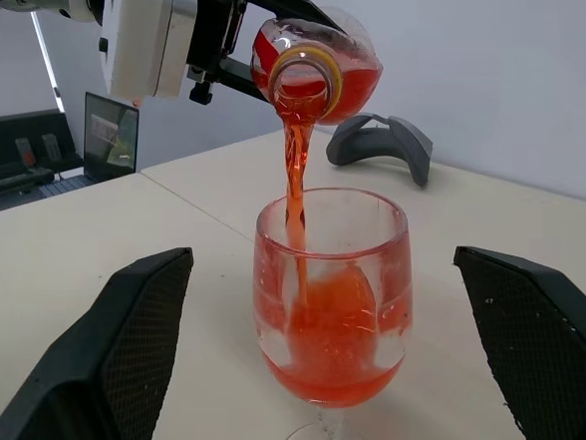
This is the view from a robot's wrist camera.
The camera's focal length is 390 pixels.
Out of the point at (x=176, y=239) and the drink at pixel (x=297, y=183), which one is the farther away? point at (x=176, y=239)
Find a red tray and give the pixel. Can't see any red tray.
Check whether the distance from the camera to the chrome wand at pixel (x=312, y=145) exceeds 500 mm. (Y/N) Can't see any chrome wand.
